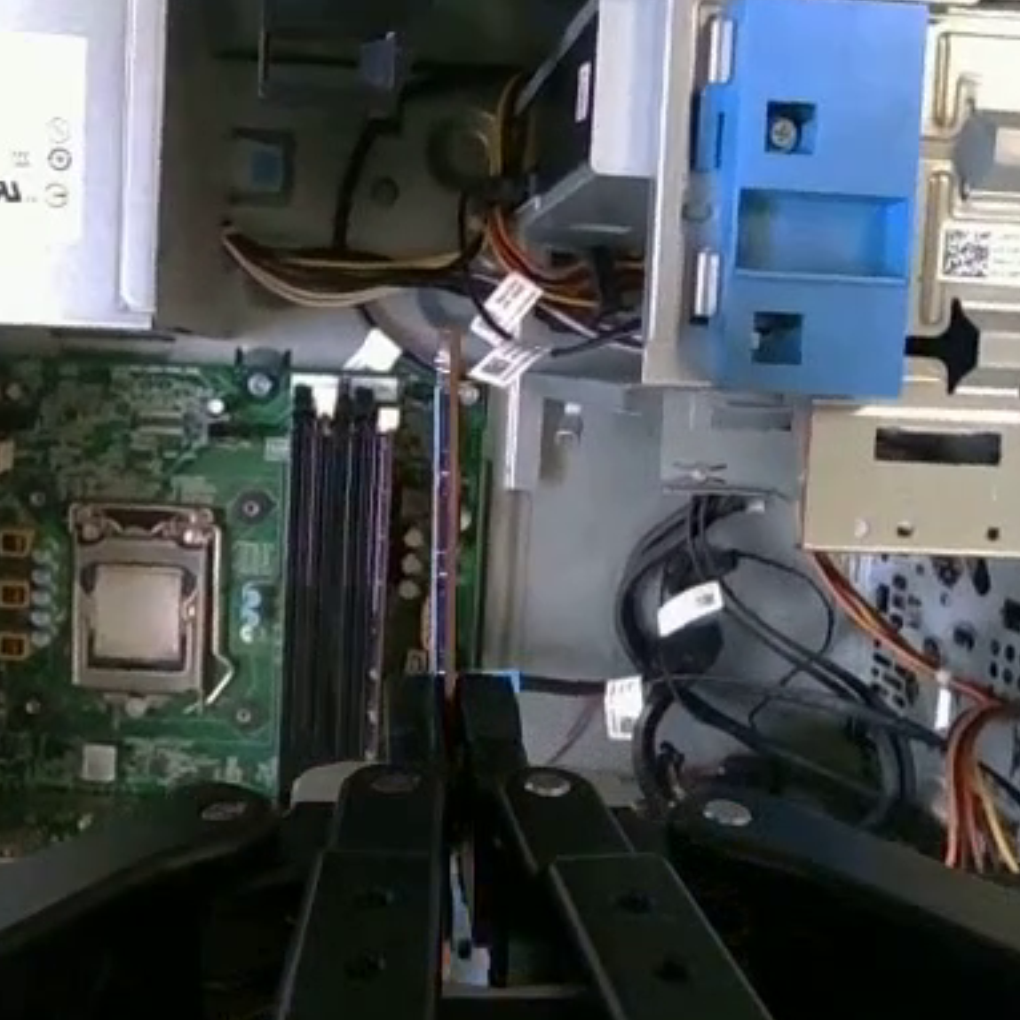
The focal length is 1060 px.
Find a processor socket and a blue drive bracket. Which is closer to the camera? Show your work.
Processor socket: at (147, 560), depth ≈ 36.8 cm
Blue drive bracket: at (810, 123), depth ≈ 21.7 cm
Comparison: 21.7 < 36.8
Closer to the camera: blue drive bracket
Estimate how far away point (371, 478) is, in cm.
36.4
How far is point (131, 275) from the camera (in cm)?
22.5
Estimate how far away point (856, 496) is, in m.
0.229
